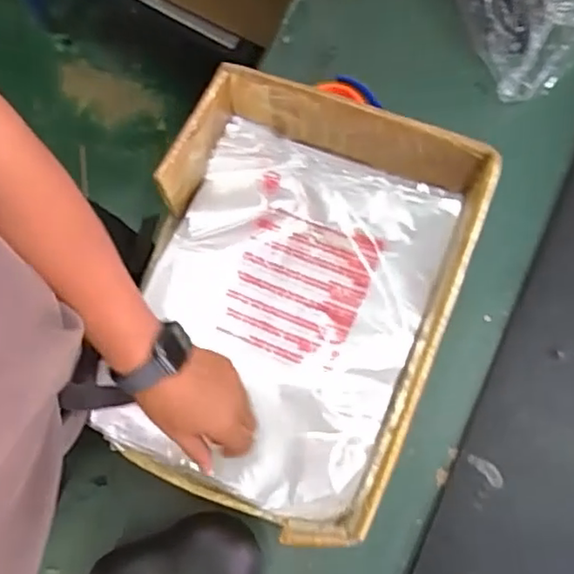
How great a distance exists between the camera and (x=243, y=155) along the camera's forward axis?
2.390 ft

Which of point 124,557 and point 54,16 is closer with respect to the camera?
point 124,557

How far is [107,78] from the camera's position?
5.418 feet

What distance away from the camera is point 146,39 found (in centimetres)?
153.2

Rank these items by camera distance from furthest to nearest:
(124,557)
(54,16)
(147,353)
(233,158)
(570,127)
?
(54,16), (570,127), (233,158), (124,557), (147,353)

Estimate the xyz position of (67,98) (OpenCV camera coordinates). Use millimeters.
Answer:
(-550, -472, 1648)

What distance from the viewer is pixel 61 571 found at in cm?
72.6

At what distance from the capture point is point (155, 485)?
2.481ft

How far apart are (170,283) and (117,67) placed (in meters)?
1.11

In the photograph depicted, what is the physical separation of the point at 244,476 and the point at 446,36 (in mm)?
666

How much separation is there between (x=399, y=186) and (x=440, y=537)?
416mm

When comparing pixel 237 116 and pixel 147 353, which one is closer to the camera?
pixel 147 353

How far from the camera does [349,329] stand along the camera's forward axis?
2.320ft

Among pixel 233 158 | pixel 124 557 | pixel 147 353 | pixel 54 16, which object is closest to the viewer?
pixel 147 353

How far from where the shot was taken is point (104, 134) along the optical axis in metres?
1.63

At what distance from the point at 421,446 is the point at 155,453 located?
314mm

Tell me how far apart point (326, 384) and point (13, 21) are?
4.578ft

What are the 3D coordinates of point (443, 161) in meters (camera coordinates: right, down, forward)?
(0.166, -0.131, 0.658)

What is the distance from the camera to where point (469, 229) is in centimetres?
59.4

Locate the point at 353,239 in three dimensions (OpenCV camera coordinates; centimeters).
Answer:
(7.9, -5.5, 72.9)

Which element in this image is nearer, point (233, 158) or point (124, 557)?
point (124, 557)

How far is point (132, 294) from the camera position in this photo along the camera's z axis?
54.6 centimetres

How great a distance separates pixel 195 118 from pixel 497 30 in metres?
0.45
